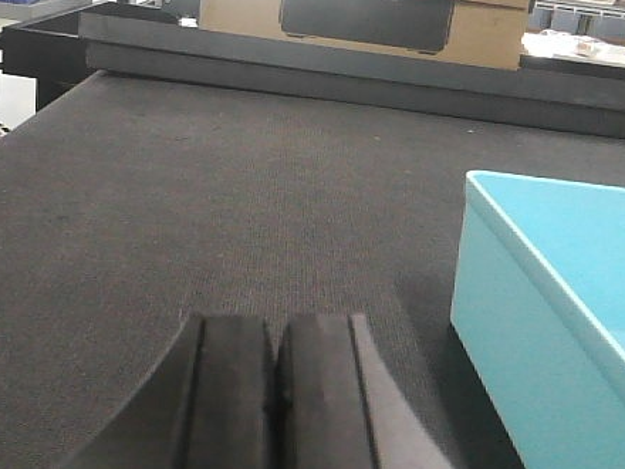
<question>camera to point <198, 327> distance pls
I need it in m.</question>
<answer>Approx. 0.102 meters.</answer>
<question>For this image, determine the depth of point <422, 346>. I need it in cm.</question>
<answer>Approx. 43.8 centimeters.</answer>
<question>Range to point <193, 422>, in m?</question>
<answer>Approx. 0.083 meters.</answer>
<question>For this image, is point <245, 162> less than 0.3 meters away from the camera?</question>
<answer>No.</answer>
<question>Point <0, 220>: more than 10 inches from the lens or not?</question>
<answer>Yes.</answer>
